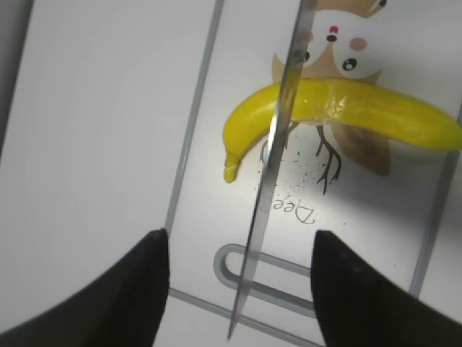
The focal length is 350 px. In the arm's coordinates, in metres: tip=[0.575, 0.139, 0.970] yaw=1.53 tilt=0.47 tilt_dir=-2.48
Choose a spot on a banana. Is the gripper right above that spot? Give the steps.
Banana: at (393, 115)
Going straight down, the gripper lands at: (306, 200)
Error right in the picture ≈ 0.063 m
Error up in the picture ≈ 0.067 m
Picture right, in the arm's axes = (cos(yaw), sin(yaw)) = (cos(1.53), sin(1.53)) = (0.041, 0.999)
Picture up, in the arm's axes = (-sin(yaw), cos(yaw)) = (-0.999, 0.041)
Move = error right × picture right + error up × picture up = 0.063 × (0.041, 0.999) + 0.067 × (-0.999, 0.041) = (-0.064, 0.066) m
New position = tip + move = (0.575, 0.139) + (-0.064, 0.066) = (0.511, 0.205) m
Distance to move = √((-0.064)² + 0.066²) = 0.092 m
Lined up (within 0.02 m)? 0.092 ≥ 0.02, so no
